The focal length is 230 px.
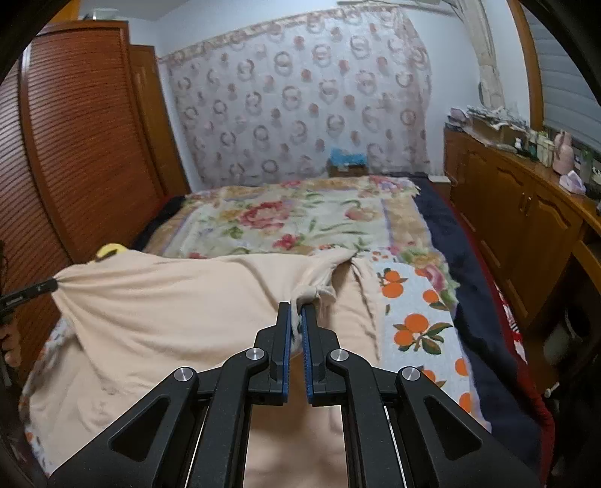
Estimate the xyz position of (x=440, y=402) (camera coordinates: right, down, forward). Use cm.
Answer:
(4.4, 4.7, 4.8)

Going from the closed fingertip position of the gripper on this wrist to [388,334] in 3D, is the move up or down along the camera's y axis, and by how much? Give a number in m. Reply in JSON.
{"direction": "down", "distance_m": 0.048}

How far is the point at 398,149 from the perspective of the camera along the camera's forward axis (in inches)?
65.00

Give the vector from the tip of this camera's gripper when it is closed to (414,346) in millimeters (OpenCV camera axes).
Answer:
(113, 57, 57)

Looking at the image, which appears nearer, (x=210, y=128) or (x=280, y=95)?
(x=280, y=95)

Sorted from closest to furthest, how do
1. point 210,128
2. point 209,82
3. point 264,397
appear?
point 264,397, point 209,82, point 210,128

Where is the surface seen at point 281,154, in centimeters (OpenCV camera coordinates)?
(-10.8, -82.0, 189.7)

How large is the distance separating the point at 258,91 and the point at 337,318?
1.97 m

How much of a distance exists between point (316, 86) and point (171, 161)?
1448 mm

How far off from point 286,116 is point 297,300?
6.348ft

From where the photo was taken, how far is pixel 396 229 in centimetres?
81.2

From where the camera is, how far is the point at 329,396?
65 mm

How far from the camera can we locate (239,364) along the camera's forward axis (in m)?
0.07

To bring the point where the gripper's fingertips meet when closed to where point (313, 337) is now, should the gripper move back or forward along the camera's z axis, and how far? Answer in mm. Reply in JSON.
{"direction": "back", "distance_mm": 36}

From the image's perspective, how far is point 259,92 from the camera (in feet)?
5.23

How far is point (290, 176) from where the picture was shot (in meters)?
2.00

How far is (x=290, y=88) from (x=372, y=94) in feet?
2.16

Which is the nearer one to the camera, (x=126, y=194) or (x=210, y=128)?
(x=126, y=194)

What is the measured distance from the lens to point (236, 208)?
3.969ft

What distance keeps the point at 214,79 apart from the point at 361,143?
1.40 meters

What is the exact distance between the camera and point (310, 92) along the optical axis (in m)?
1.55

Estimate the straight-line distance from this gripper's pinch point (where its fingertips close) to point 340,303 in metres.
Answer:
0.12

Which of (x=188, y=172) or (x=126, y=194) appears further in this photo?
(x=188, y=172)

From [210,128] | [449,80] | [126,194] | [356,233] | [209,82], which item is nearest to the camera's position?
[356,233]

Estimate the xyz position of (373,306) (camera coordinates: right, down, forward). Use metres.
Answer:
(0.084, 0.061, 0.228)

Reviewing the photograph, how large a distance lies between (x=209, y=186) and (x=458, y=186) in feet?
7.53

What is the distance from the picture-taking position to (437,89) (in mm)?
1280
